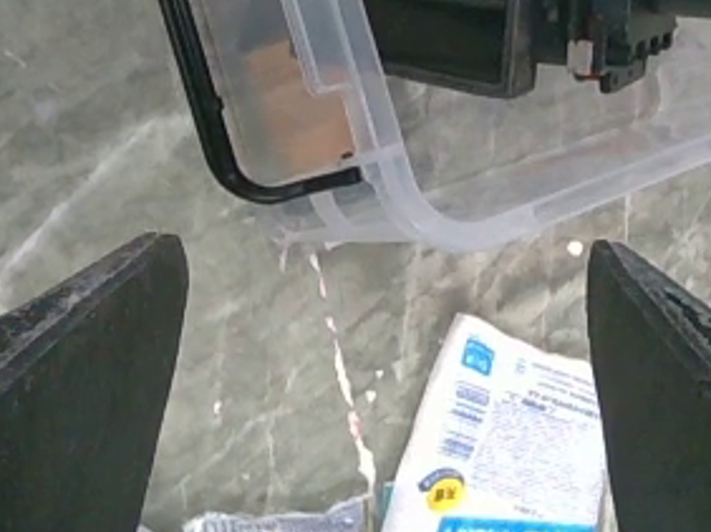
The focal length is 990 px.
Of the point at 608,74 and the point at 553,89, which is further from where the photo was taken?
the point at 553,89

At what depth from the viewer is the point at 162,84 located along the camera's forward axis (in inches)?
13.70

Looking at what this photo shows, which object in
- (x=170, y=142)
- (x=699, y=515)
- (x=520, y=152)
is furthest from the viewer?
(x=520, y=152)

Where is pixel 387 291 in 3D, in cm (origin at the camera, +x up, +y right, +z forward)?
(-0.9, 1.2, 38.3)

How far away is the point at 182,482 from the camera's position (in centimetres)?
35.0

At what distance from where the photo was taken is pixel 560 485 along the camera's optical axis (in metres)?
0.393

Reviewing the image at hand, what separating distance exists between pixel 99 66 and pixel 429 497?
7.56 inches

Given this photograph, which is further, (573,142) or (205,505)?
(573,142)

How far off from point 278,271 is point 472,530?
4.70 inches

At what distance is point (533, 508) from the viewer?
0.387 m

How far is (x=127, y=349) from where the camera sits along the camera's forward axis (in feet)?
0.447

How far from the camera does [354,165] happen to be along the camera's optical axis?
263 millimetres

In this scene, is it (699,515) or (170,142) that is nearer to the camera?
(699,515)

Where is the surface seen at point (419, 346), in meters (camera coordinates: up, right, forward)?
(-0.030, 0.025, 0.388)

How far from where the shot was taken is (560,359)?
39.5 centimetres

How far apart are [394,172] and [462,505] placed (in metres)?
0.167

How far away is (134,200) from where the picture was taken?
0.344m

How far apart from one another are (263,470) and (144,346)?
0.743 ft

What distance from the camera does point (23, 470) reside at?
0.342 feet

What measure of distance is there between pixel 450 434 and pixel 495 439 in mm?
20

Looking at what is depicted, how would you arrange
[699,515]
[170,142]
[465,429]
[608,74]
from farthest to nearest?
1. [465,429]
2. [170,142]
3. [608,74]
4. [699,515]

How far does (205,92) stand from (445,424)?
6.30 inches

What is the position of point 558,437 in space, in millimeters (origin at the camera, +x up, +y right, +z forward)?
(-66, 80, 392)
